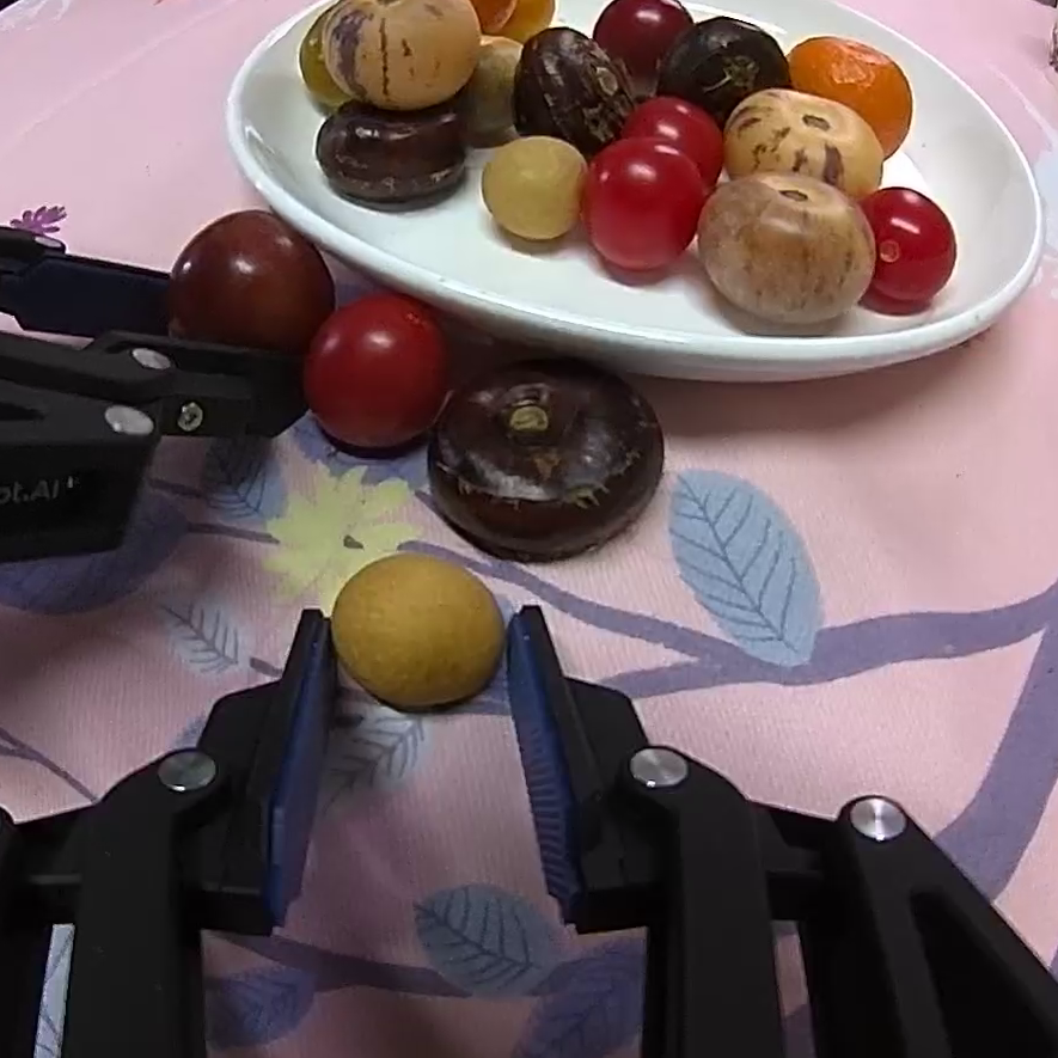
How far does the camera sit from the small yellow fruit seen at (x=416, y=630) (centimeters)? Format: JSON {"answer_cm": 11.2}
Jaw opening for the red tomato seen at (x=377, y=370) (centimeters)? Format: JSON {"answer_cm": 2.9}
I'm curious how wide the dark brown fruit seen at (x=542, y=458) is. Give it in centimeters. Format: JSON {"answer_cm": 4.3}
